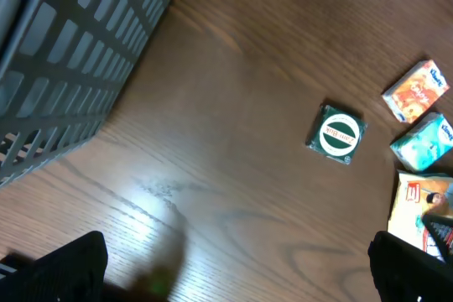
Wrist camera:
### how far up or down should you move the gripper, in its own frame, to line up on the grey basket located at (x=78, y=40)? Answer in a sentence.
The up/down offset of the grey basket located at (x=78, y=40) from the tool axis, in the gripper's frame, is 0.060 meters up.

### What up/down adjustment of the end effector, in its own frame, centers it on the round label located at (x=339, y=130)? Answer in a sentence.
In the gripper's frame, the vertical correction needed to align with the round label located at (x=339, y=130) is 0.062 meters down.

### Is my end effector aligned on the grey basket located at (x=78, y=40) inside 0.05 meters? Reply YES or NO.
NO

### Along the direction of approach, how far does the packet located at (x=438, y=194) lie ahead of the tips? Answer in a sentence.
The fingertips would draw even with the packet located at (x=438, y=194) after a forward move of 0.261 meters.

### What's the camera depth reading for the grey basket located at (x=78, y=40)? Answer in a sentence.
From where the picture was taken, the grey basket located at (x=78, y=40) is about 0.175 meters away.

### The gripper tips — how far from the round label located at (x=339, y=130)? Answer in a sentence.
From the fingertips, the distance to the round label located at (x=339, y=130) comes to 0.307 meters.

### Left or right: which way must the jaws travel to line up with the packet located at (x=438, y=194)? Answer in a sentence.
The packet located at (x=438, y=194) is positioned to the gripper's right.

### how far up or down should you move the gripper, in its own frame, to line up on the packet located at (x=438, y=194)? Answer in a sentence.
The TCP, moving up or down in the gripper frame to center on the packet located at (x=438, y=194), needs to go 0.160 meters down.

